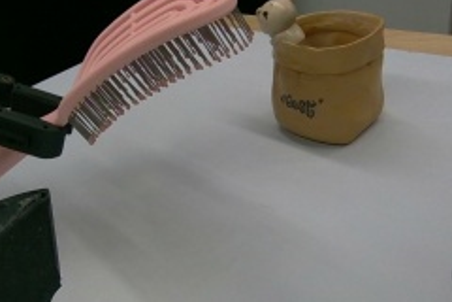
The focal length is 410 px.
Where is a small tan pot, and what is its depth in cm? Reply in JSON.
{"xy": [328, 76], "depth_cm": 27.0}
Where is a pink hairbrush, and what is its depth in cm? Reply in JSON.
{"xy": [142, 38], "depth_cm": 19.8}
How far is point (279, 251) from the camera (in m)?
0.237
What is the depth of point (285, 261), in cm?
23.1
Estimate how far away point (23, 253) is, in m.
0.077
